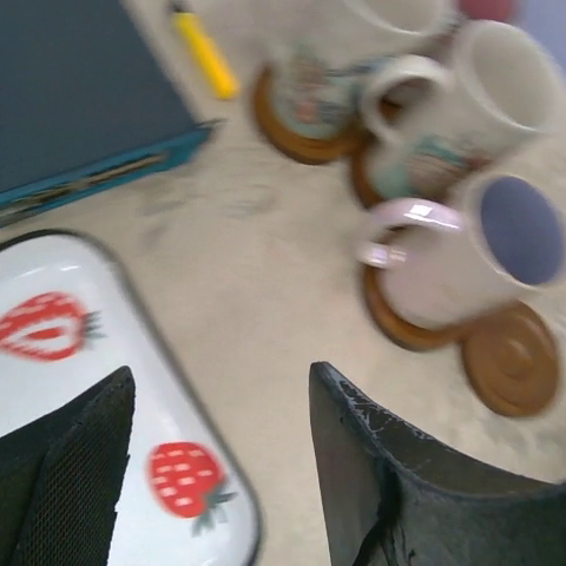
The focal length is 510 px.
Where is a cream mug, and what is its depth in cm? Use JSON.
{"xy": [481, 254], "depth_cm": 31.9}
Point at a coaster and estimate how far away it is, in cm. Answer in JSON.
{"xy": [509, 353], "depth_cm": 45.5}
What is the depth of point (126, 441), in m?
0.13
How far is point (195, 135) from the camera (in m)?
0.38
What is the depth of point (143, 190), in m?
0.39
